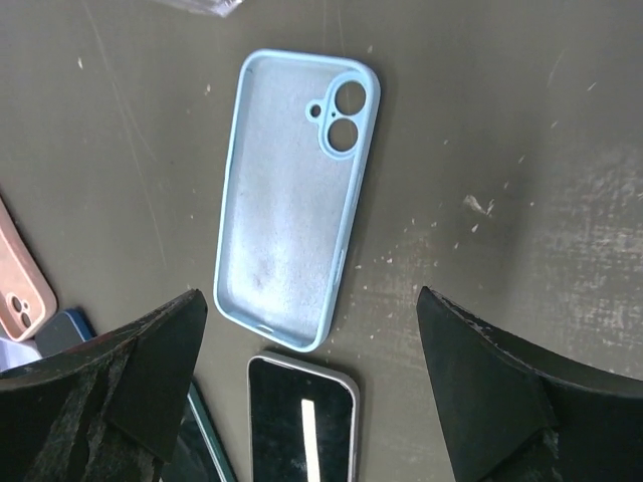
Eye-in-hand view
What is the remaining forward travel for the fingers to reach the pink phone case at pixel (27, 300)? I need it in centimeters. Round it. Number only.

10

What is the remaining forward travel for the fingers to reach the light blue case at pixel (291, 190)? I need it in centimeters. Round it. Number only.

8

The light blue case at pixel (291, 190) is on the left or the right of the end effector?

left

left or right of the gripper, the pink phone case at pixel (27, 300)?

left

